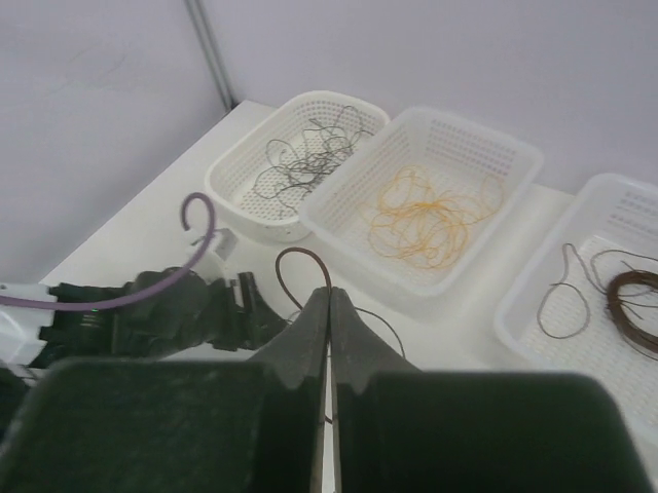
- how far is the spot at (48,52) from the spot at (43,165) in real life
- Approximately 19.8 cm.
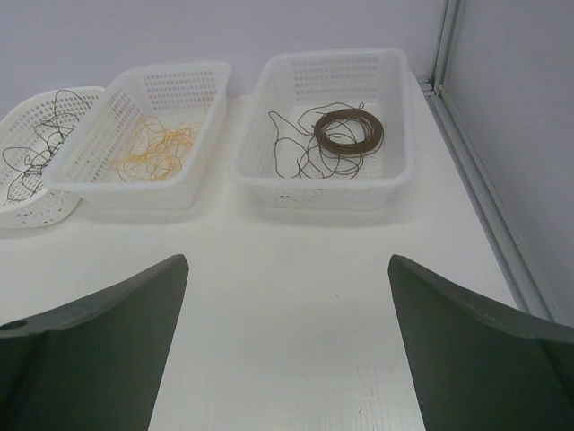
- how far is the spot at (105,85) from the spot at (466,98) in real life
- Approximately 77.2 cm.
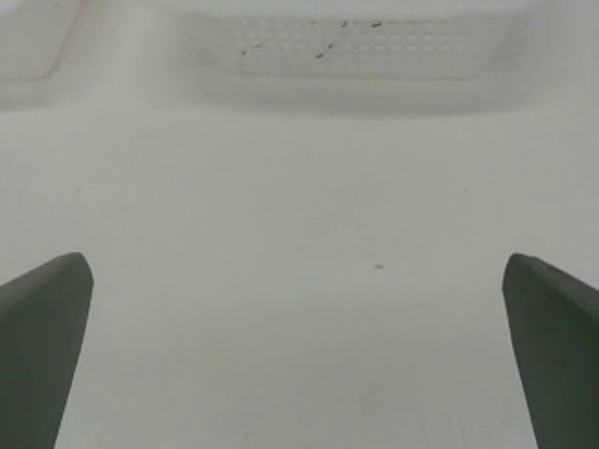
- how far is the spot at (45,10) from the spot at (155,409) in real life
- Approximately 28.1 cm.
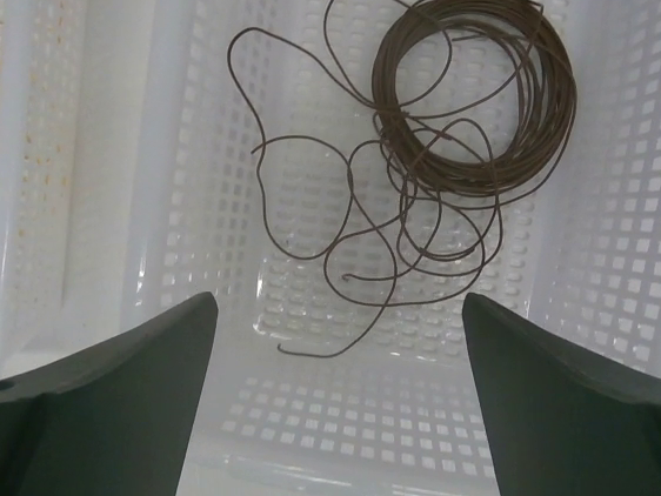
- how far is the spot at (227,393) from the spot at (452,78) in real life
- Approximately 24.1 cm.
